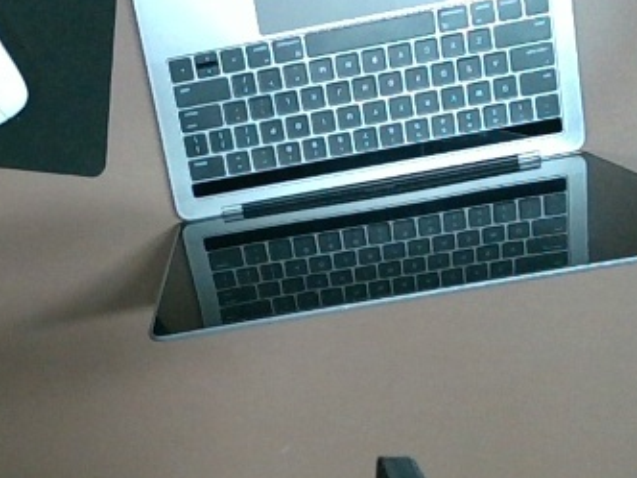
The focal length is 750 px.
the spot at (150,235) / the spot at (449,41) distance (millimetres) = 260
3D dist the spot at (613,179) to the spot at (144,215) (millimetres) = 319
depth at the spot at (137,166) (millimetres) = 540
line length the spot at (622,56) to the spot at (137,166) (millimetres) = 359
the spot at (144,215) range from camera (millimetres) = 550
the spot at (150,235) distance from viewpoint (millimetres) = 554
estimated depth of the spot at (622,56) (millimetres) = 560
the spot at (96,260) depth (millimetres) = 554
